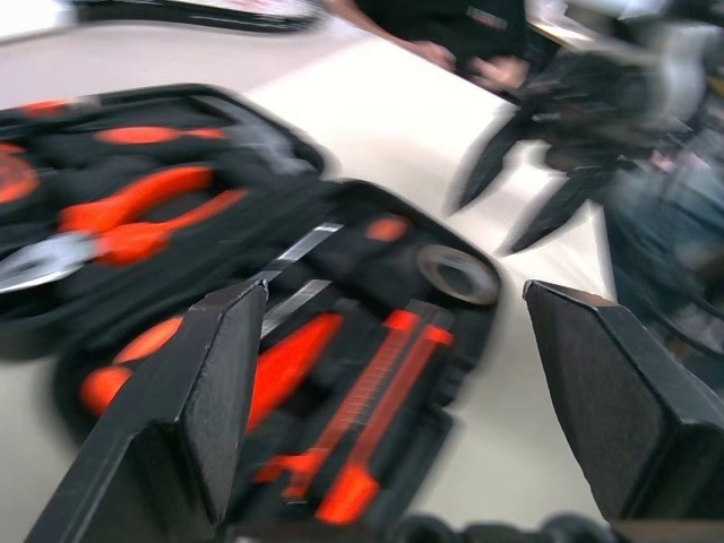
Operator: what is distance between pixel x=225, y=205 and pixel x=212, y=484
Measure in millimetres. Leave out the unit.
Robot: 198
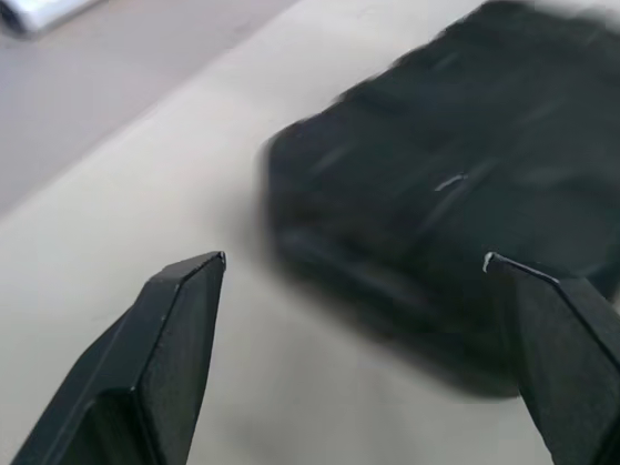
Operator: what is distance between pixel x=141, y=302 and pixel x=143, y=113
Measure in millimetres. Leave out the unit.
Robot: 194
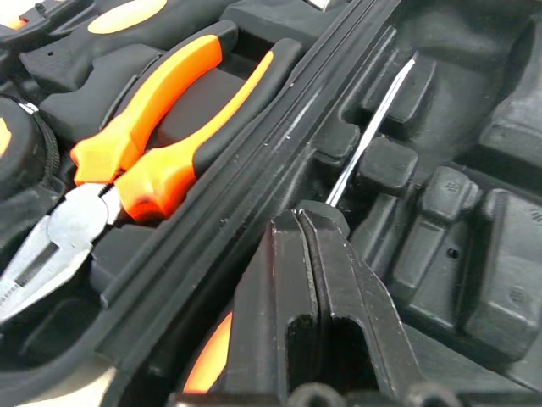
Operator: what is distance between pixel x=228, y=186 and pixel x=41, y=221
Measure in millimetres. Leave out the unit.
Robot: 64
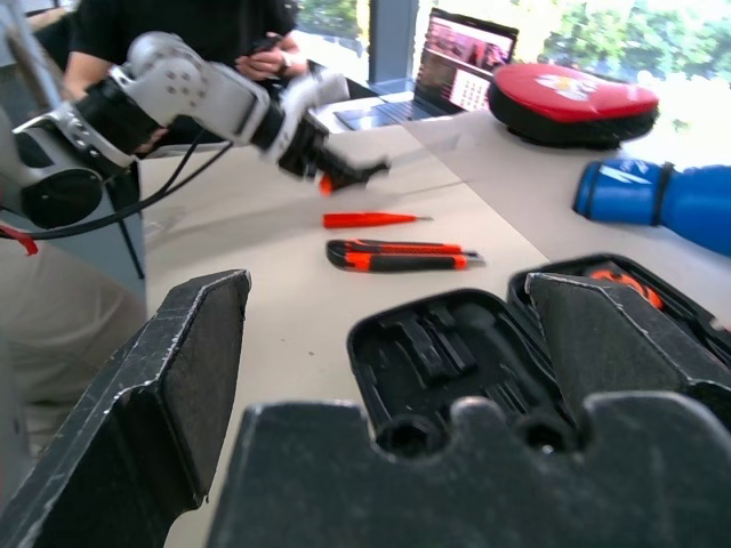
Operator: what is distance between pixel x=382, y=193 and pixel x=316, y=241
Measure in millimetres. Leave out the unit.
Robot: 123
